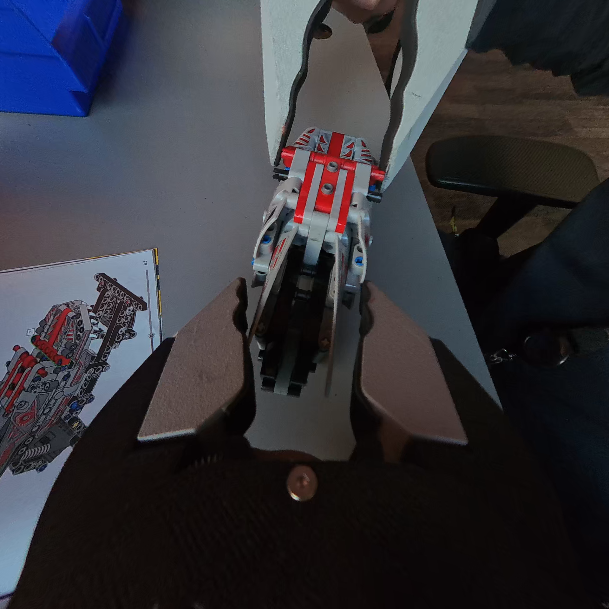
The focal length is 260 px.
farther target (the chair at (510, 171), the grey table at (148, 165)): the chair
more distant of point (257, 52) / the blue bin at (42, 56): point (257, 52)
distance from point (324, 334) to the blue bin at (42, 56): 30 cm
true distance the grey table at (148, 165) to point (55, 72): 9 cm
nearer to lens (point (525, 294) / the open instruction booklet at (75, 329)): the open instruction booklet at (75, 329)
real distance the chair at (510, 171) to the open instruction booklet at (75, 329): 48 cm
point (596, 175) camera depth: 34 cm
